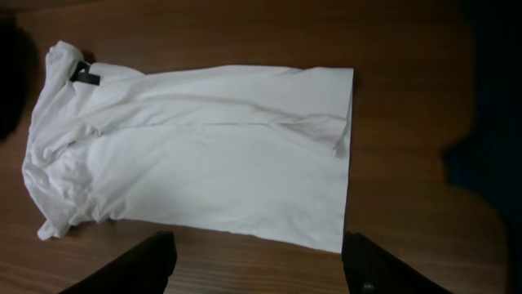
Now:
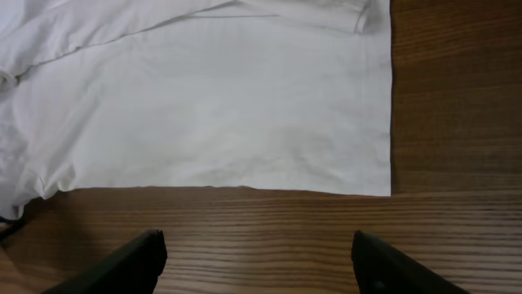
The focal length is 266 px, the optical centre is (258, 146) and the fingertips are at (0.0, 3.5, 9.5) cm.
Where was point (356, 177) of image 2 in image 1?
[322, 238]
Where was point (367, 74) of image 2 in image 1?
[334, 180]
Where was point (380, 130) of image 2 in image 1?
[339, 212]
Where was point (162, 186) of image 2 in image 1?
[193, 227]
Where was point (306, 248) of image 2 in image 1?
[286, 283]
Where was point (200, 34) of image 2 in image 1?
[238, 136]
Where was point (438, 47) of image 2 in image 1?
[374, 172]
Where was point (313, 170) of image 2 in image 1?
[297, 230]
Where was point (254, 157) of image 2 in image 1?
[259, 217]
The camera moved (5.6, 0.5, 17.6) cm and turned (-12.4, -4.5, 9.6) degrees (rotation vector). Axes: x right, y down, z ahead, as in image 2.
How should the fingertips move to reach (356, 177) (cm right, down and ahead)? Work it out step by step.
Same point in image 1: (322, 238)
Lens distortion: small, but the parallax is too slight for a reliable depth
Depth ~ 25.8 cm
Right of the camera = (x - centre x) * depth / focal length = (356 - 258) * 25.8 / 266 = 9.5 cm
Down from the camera = (y - centre y) * depth / focal length = (177 - 146) * 25.8 / 266 = 3.0 cm
Offset = (right, down, depth) - fingertips = (9.5, 3.0, 25.8) - (0.0, 3.5, 9.5) = (9.5, -0.5, 16.3) cm
Between the fingers? no
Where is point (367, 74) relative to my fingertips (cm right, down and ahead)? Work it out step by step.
Same point in image 1: (334, 180)
Lens distortion: small
Without the rotation = (334, 180) rotated by (12.4, 4.5, -9.6) degrees = (357, 107)
Parallax in y = 107 - 74 = 33 px
Pixels from centre = 107 - 146 = -39 px
Depth = (focal length * move down - pixels from centre * move ahead) / parallax = (266 * 0.5 - (-39) * 17.6) / 33 = (133 - (-686.4)) / 33 = 819.4 / 33 = 24.8 cm
Right of the camera = (x - centre x) * depth / focal length = (367 - 258) * 24.8 / 266 = 10.2 cm
Down from the camera = (y - centre y) * depth / focal length = (74 - 146) * 24.8 / 266 = -6.7 cm
Offset = (right, down, depth) - fingertips = (10.2, -6.7, 24.8) - (0.0, 3.5, 9.5) = (10.2, -10.2, 15.3) cm
Between the fingers? no
